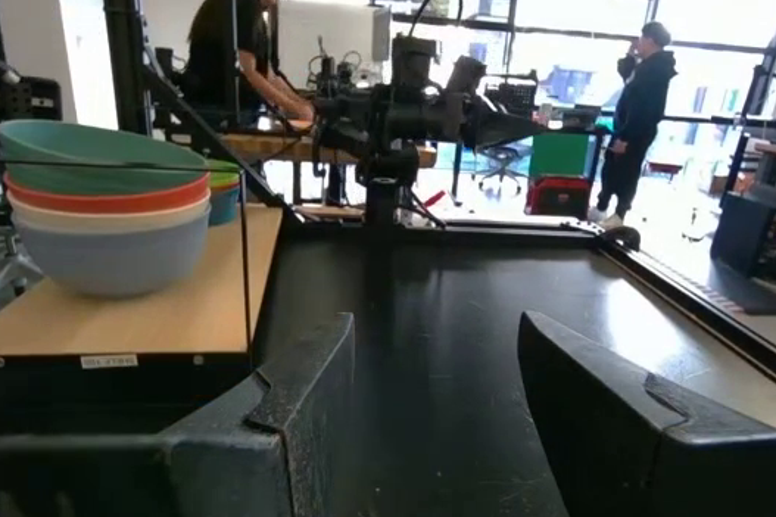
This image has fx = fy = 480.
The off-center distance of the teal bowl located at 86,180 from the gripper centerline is 24.9 cm left.
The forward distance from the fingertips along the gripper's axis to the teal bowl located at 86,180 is 25.6 cm.
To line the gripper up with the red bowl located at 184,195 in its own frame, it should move 19.7 cm left and 3.6 cm down.
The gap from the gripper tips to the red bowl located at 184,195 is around 36.1 cm.
